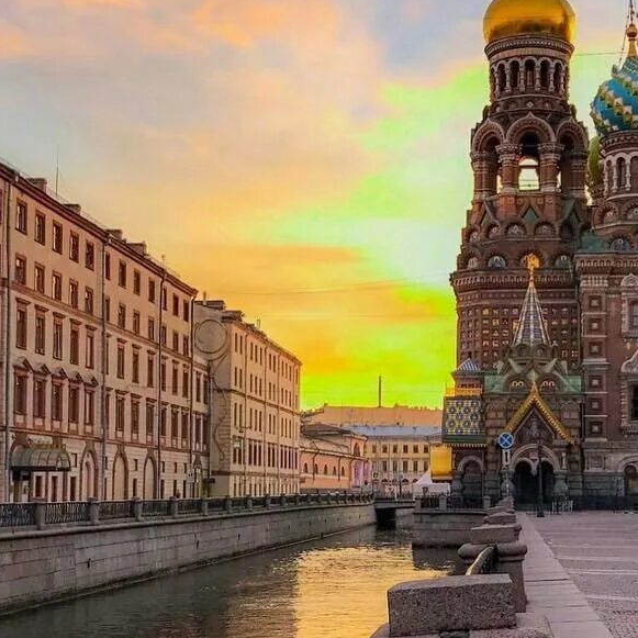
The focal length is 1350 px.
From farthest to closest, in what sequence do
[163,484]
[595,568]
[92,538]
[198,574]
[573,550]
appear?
[163,484], [198,574], [92,538], [573,550], [595,568]

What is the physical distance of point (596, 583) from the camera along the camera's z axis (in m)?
23.8

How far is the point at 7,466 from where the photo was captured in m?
50.5

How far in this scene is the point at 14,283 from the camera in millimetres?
51620

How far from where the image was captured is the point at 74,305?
58708mm

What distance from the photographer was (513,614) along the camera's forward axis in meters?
5.98

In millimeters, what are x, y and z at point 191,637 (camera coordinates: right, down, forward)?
(-2980, 7453, 31623)

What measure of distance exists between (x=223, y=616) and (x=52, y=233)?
81.5 feet

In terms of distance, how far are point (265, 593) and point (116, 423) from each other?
78.0ft

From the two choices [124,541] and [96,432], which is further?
[96,432]

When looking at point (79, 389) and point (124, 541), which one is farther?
point (79, 389)

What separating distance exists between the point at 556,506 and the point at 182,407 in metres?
21.9

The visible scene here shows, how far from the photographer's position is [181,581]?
4724 cm

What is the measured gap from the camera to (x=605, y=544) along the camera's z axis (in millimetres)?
38075

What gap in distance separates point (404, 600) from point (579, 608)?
42.1ft

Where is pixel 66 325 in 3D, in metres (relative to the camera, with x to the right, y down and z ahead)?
(-10.77, 0.28, 57.56)

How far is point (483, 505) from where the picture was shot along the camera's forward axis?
74.3 metres

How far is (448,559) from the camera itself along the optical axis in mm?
60178

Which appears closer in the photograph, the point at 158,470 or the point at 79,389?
the point at 79,389

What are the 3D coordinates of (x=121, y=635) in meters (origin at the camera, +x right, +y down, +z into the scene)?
(-4.65, 7.45, 31.83)

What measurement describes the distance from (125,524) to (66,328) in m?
14.0

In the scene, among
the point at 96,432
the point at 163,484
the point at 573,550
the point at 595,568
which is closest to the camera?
the point at 595,568

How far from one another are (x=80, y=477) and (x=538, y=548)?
30.5 m
